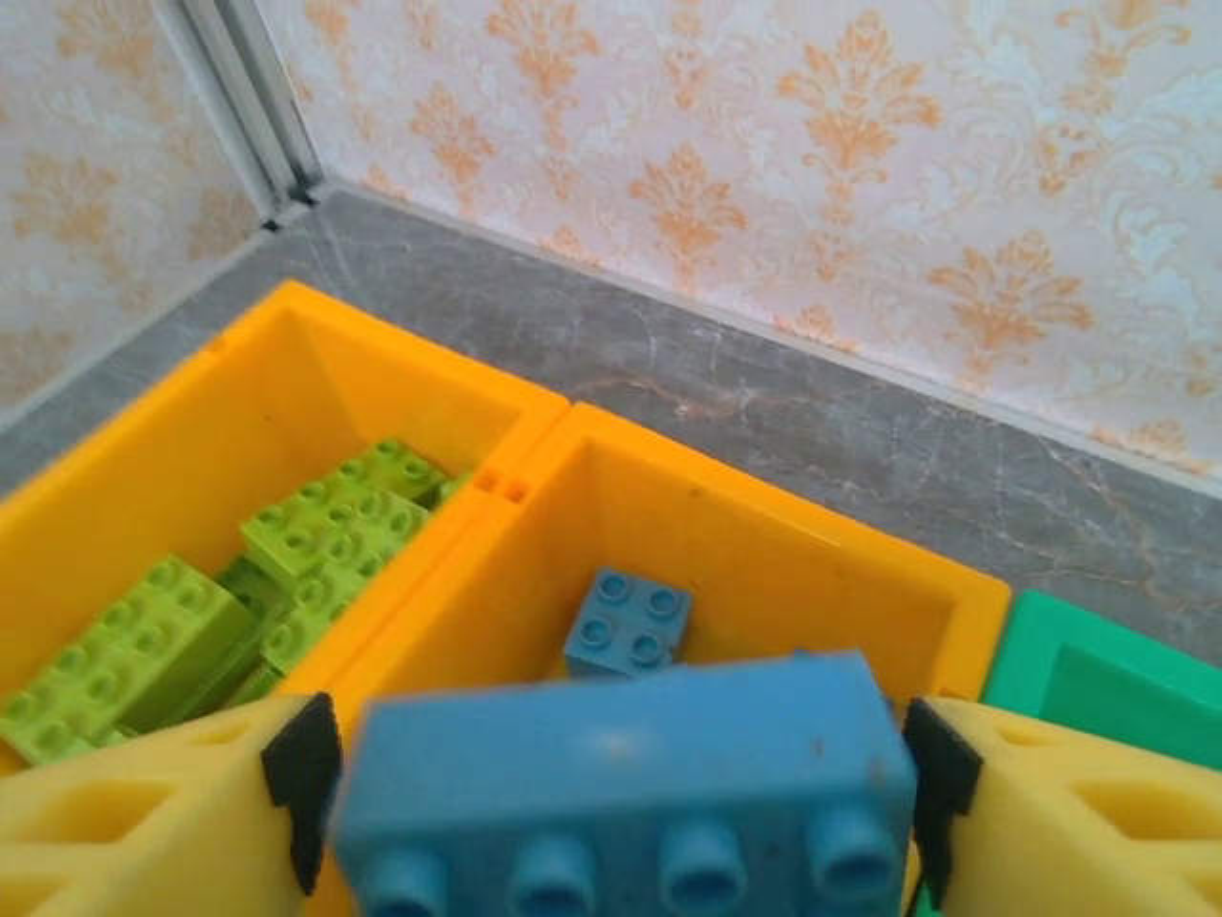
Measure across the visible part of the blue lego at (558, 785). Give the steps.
Actual size ≈ 5.7 cm
Edge pixels: (340, 785), (915, 785)
Size in pixels = 915 - 340 = 575 px
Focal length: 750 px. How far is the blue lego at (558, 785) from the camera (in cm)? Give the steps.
Distance from the camera = focal length × actual size / size in pixels = 750 × 5.7 / 575 = 7.4 cm
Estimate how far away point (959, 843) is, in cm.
8.2
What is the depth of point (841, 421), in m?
0.30
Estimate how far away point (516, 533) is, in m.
0.19
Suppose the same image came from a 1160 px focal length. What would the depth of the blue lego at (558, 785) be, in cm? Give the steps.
Distance from the camera = focal length × actual size / size in pixels = 1160 × 5.7 / 575 = 11.5 cm
